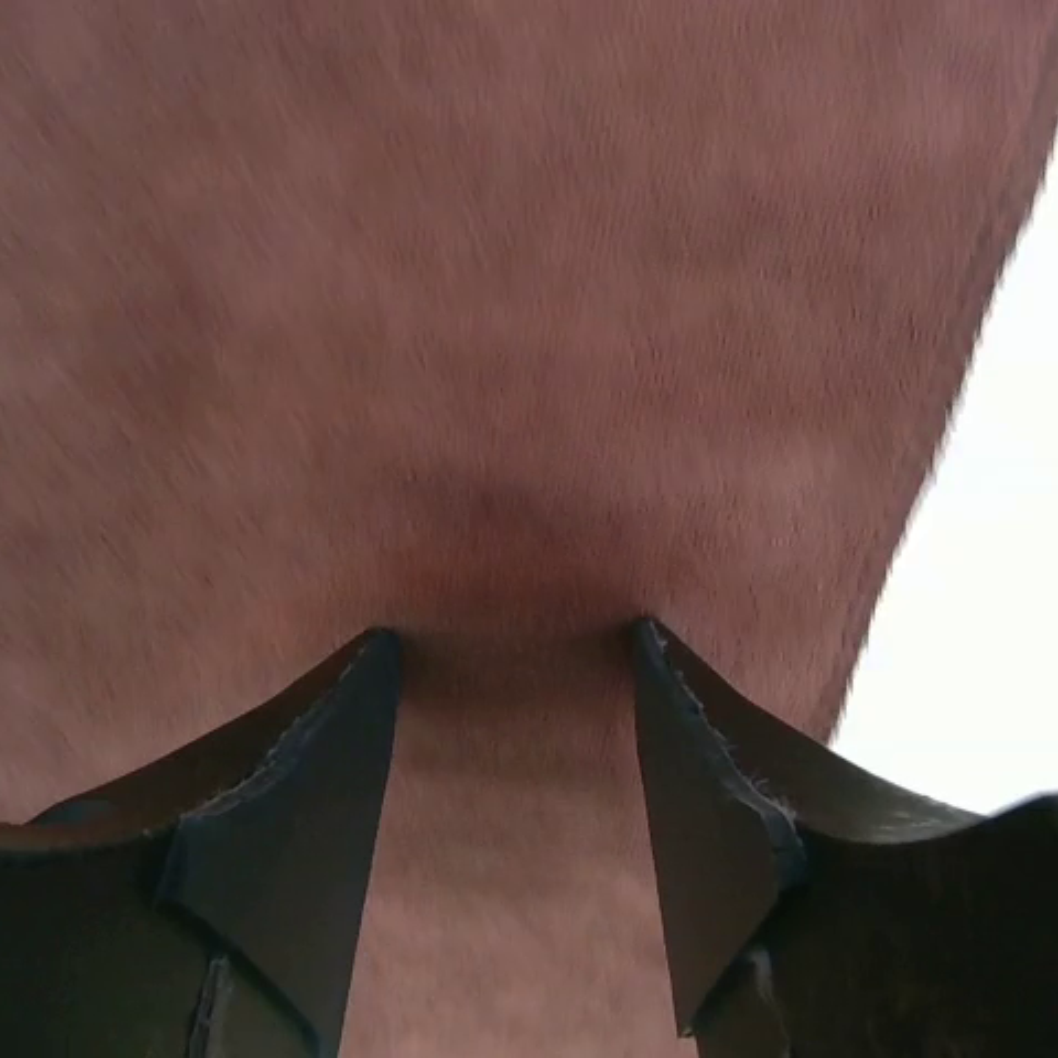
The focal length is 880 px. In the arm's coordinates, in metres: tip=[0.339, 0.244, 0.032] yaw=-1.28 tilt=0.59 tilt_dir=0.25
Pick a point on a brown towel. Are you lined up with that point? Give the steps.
Brown towel: at (492, 329)
Going straight down, the gripper lands at: (514, 634)
Offset right in the picture ≈ -0.002 m
Offset up in the picture ≈ 0.053 m
Picture right, in the arm's axes = (cos(yaw), sin(yaw)) = (cos(-1.28), sin(-1.28)) = (0.287, -0.958)
Picture up, in the arm's axes = (-sin(yaw), cos(yaw)) = (0.958, 0.287)
Move = offset right × picture right + offset up × picture up = -0.002 × (0.287, -0.958) + 0.053 × (0.958, 0.287) = (0.050, 0.017) m
Goal = tip + move = (0.339, 0.244) + (0.050, 0.017) = (0.389, 0.261) m
Length of the move = √(0.050² + 0.017²) = 0.053 m
Lined up (within 0.02 m)? 0.053 ≥ 0.02, so no
